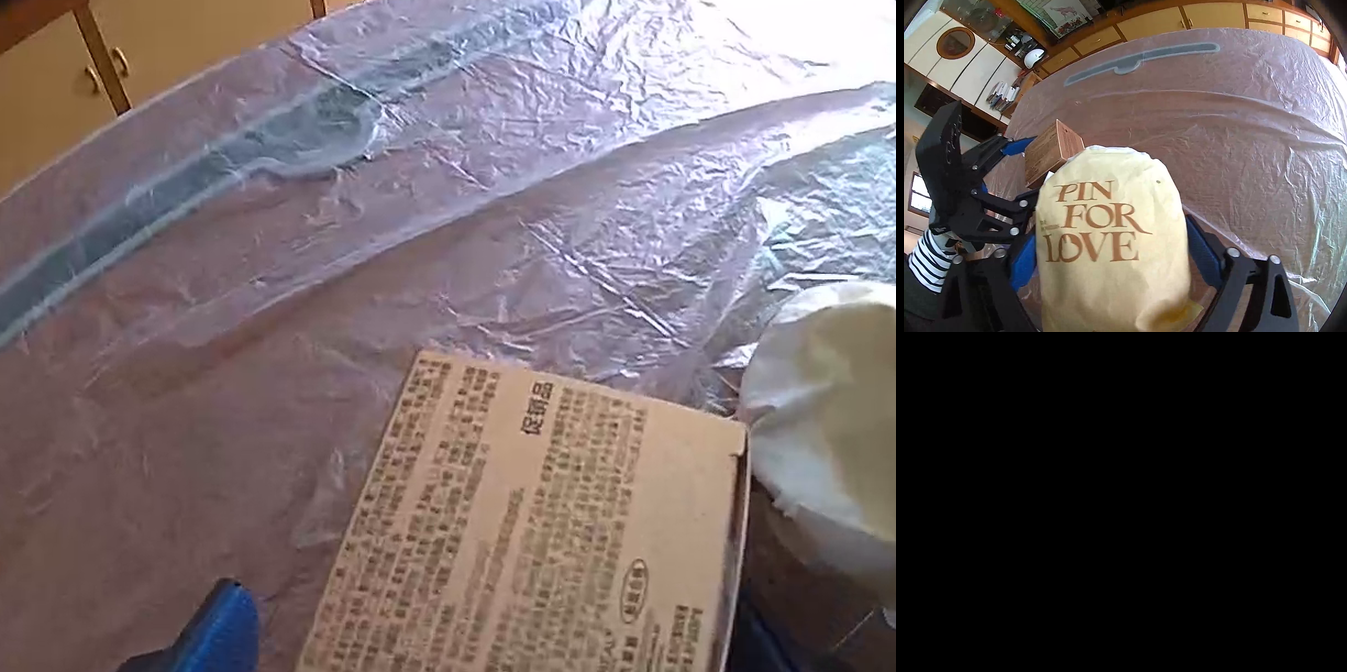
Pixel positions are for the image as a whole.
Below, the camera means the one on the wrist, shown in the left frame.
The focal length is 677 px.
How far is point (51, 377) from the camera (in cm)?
15.9
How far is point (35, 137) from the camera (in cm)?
110.4
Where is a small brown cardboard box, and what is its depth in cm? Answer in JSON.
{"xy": [531, 563], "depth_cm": 8.9}
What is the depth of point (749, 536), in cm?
13.7
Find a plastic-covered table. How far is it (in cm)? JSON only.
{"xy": [376, 167], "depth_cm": 19.5}
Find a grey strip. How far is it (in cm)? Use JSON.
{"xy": [180, 212], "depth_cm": 18.8}
